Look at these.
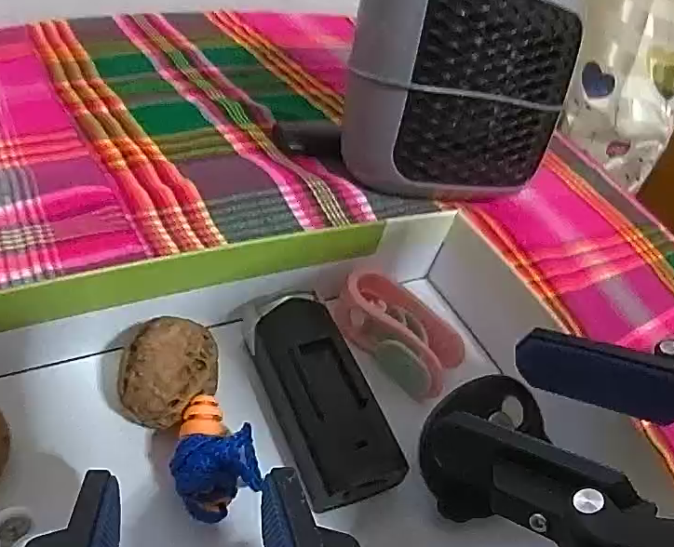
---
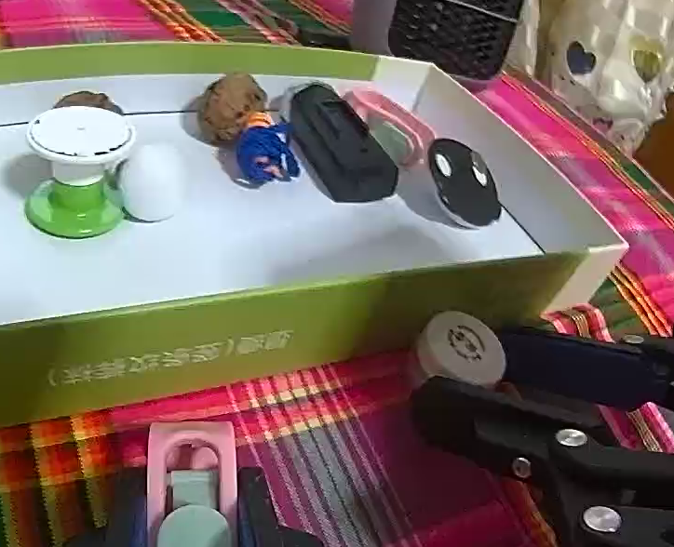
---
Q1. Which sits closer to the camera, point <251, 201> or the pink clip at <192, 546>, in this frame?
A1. The pink clip at <192, 546>.

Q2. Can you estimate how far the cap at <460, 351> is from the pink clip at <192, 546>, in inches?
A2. 3.7 inches.

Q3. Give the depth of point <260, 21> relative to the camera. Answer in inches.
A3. 15.0 inches.

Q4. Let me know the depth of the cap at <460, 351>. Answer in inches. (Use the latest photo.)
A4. 6.2 inches.

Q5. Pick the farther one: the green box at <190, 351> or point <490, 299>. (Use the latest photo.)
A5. Point <490, 299>.

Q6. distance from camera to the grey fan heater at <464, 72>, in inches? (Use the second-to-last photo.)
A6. 9.1 inches.

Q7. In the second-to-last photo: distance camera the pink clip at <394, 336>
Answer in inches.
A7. 7.3 inches.

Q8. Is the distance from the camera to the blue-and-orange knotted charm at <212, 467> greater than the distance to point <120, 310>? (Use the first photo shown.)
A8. No.

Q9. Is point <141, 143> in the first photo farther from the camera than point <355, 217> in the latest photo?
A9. Yes.

